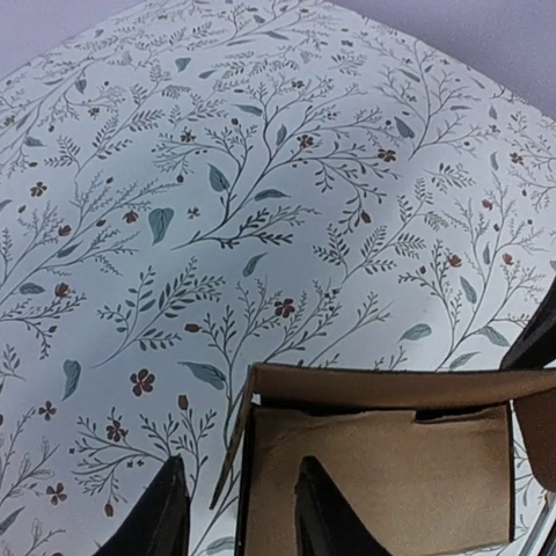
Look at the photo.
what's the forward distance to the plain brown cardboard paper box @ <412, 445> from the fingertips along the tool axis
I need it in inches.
Around 1.0 in forward.

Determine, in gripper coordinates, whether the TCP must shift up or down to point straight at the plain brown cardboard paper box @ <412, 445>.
You'd move down.

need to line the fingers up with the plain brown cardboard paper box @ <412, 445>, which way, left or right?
Right, that's it.

